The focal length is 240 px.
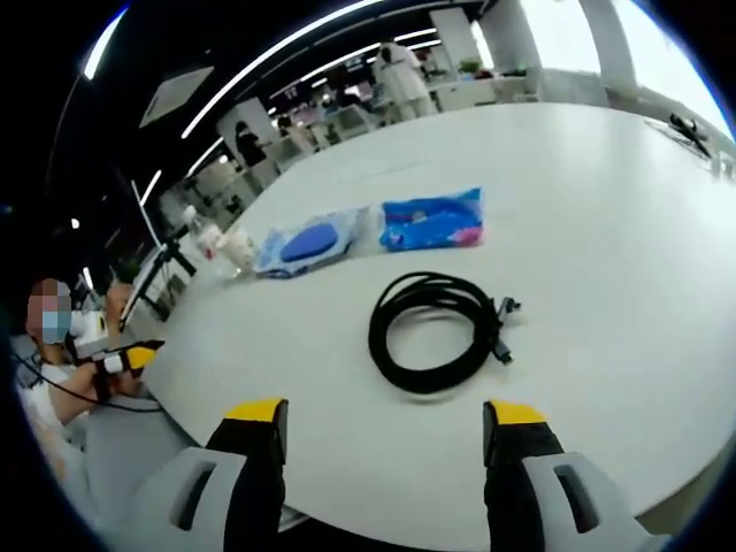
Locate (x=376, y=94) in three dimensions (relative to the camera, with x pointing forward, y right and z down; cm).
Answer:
(245.4, -4.0, -250.1)

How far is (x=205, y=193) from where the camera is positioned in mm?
3560

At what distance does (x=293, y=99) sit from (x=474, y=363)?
3.81 m

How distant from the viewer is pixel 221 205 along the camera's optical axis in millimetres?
3643

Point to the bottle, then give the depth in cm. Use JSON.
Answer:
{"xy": [211, 245], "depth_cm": 38.1}

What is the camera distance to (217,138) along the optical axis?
3204 mm

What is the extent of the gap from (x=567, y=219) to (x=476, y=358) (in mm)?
212

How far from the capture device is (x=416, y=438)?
5.79 inches

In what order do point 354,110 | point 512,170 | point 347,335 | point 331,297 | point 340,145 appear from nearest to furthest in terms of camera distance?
point 347,335 → point 331,297 → point 512,170 → point 340,145 → point 354,110

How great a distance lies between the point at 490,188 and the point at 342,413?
1.128 feet

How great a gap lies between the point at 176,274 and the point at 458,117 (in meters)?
2.15

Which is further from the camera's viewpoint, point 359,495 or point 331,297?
point 331,297

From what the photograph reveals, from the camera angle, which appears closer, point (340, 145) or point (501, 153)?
point (501, 153)

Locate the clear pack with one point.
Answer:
(308, 244)

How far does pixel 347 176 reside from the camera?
0.57 m

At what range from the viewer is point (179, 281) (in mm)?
1509

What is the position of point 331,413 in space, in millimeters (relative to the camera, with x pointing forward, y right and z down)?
(184, -41, 108)

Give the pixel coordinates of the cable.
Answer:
[437,330]

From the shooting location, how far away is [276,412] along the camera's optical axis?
0.09 m

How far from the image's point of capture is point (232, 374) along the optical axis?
0.26 metres
